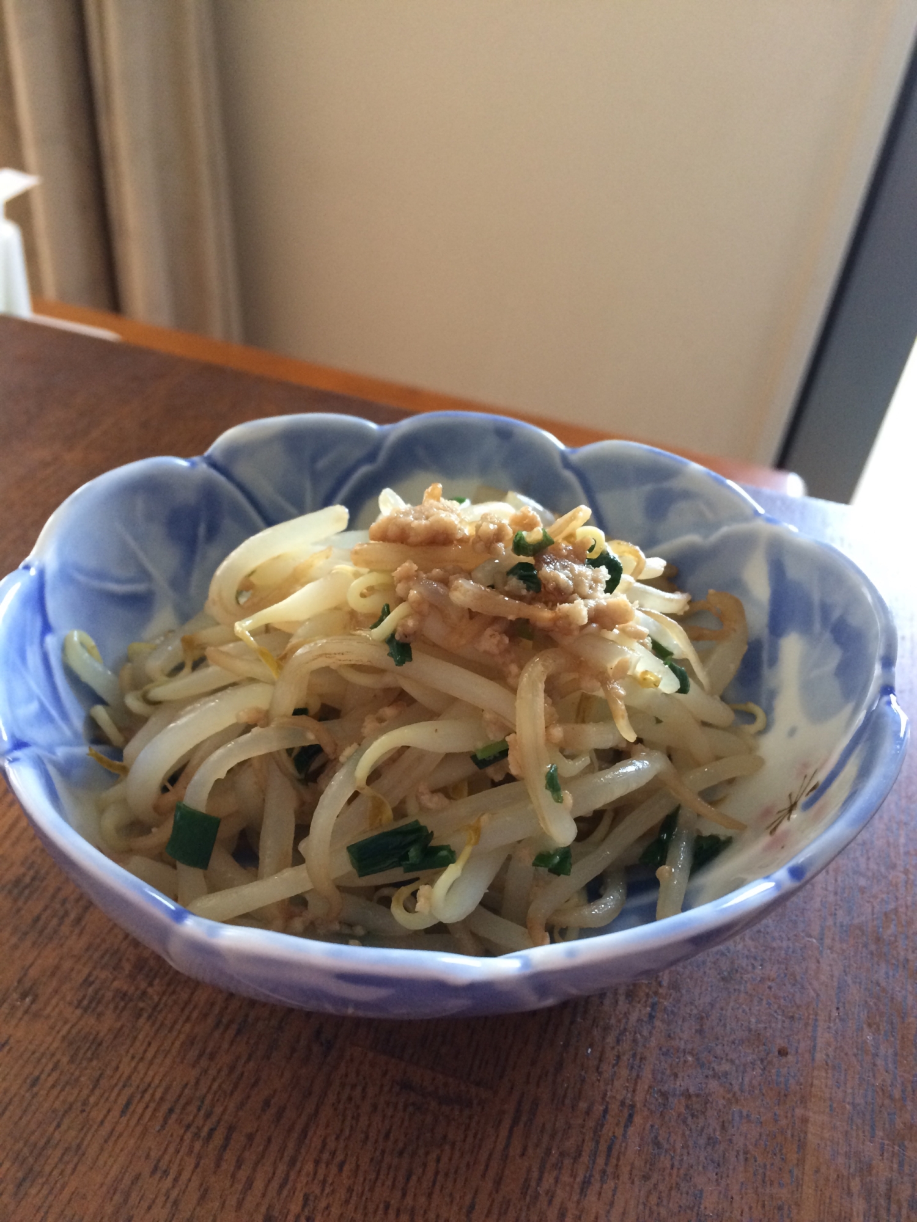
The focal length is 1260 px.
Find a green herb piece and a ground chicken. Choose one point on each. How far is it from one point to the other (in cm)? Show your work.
Green herb piece: pixel (387, 847), depth ≈ 19.5 cm
Ground chicken: pixel (423, 523), depth ≈ 21.1 cm
Difference across the image ≈ 5.1 cm
Depth difference = 21.1 − 19.5 = 1.6 cm
Distance = √(difference across the image² + depth difference²) = √(5.1² + 1.6²) = 5.3 cm
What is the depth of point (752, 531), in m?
0.235
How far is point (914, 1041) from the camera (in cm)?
19.3
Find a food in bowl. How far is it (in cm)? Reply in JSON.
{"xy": [427, 727], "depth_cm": 20.1}
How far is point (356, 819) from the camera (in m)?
0.201
